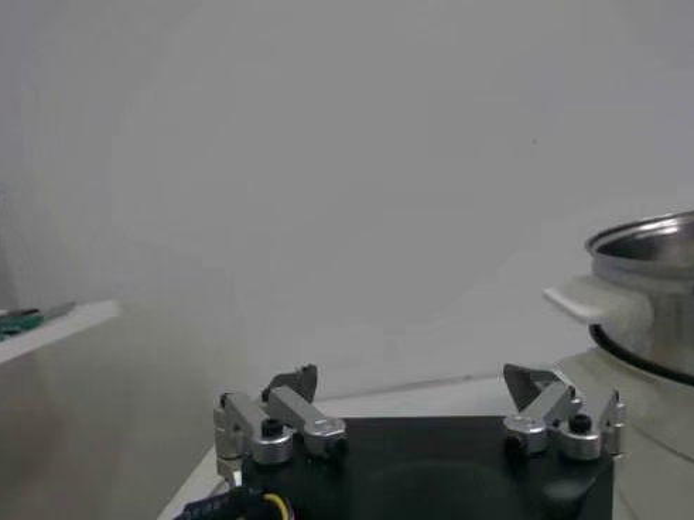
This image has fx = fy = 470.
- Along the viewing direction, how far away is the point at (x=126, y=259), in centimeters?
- Depth: 70.7 cm.
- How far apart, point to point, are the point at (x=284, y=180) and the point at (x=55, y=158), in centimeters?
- The distance is about 33.0 cm.
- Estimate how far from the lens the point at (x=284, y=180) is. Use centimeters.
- That's 65.5 cm.
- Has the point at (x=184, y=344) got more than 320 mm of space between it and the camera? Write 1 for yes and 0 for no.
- 1
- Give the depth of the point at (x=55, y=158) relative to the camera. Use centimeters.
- Around 69.3 cm.
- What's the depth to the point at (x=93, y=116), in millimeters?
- It's roughly 674 mm from the lens.
